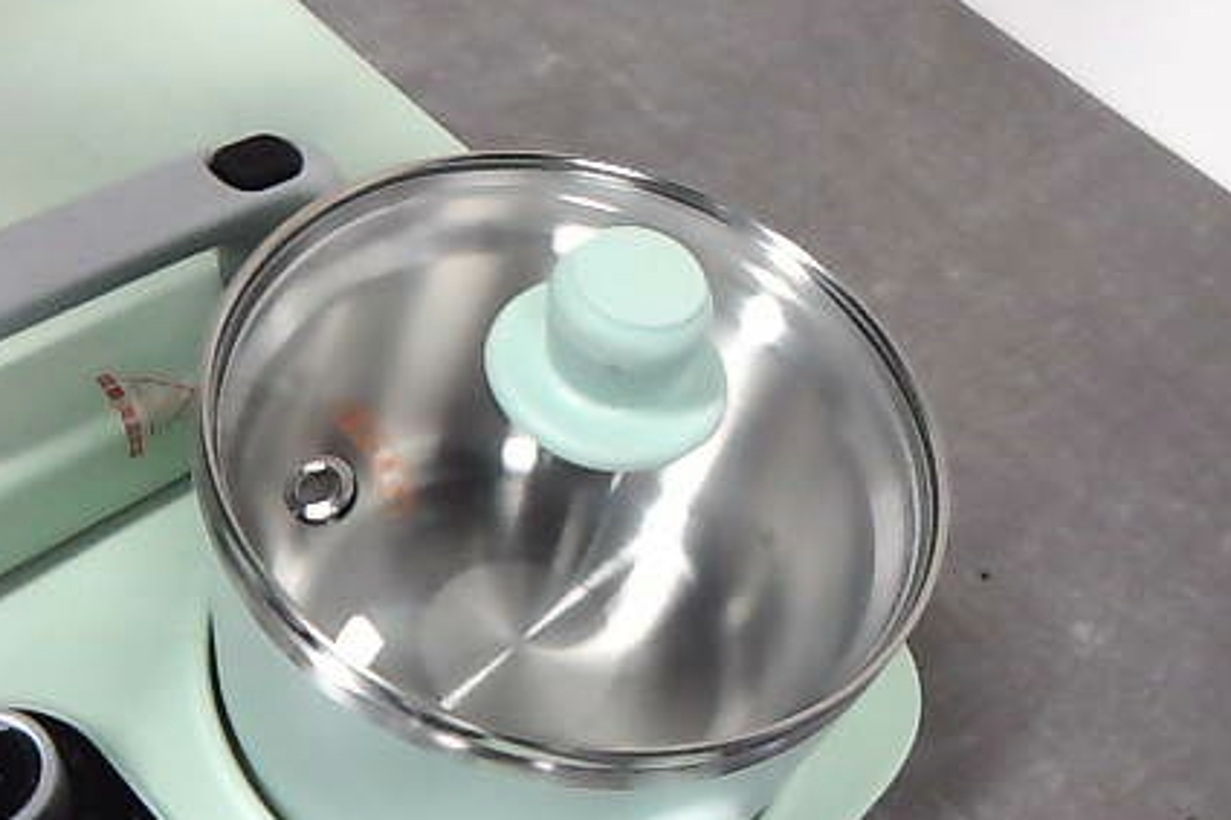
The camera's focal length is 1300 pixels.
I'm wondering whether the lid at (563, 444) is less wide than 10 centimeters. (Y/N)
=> N
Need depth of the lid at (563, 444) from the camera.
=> 24.9 centimeters
